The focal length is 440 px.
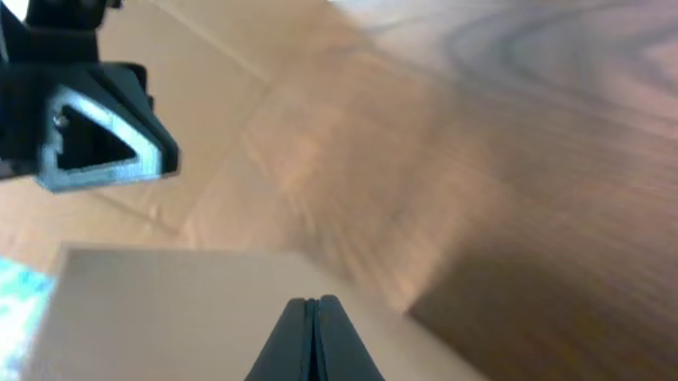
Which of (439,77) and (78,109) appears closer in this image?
(78,109)

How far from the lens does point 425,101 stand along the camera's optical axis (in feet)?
1.421

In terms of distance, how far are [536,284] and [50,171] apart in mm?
274

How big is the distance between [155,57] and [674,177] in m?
0.847

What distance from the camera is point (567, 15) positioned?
337mm

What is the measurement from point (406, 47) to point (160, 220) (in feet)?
2.165

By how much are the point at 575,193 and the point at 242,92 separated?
30.04 inches

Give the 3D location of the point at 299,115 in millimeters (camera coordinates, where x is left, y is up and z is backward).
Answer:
(65, 123, -702)

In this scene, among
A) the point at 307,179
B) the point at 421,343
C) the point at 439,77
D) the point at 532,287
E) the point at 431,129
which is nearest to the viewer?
the point at 532,287

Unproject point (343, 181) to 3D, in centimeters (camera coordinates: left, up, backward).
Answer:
(-0.5, 1.1, -48.9)

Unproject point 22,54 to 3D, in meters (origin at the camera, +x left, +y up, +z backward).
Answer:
(0.168, 0.072, -0.216)

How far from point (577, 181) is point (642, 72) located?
0.076 m

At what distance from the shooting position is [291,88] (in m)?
0.813

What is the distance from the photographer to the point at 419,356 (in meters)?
0.264

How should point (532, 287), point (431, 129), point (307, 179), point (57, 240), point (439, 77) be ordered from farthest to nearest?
1. point (57, 240)
2. point (307, 179)
3. point (439, 77)
4. point (431, 129)
5. point (532, 287)

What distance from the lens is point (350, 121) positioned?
0.547m

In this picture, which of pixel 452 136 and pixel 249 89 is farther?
pixel 249 89

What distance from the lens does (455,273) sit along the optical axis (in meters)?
0.307

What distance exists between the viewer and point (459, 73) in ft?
1.351

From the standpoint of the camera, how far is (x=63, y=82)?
0.204 m

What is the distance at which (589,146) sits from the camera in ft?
0.889

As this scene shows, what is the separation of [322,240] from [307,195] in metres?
0.092
